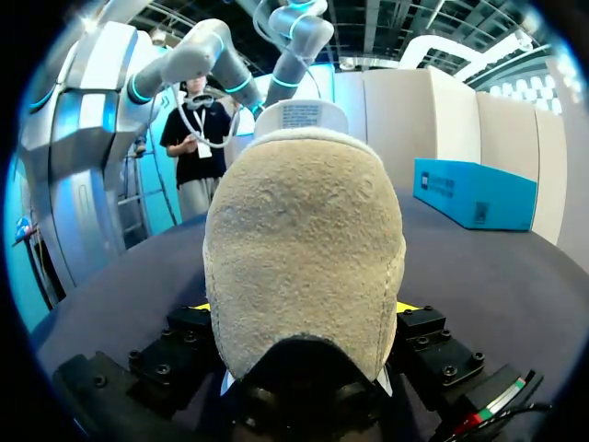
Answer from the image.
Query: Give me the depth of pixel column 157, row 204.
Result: 174.3cm.
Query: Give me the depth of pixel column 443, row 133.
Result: 123.4cm.
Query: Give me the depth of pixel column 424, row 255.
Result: 23.0cm.
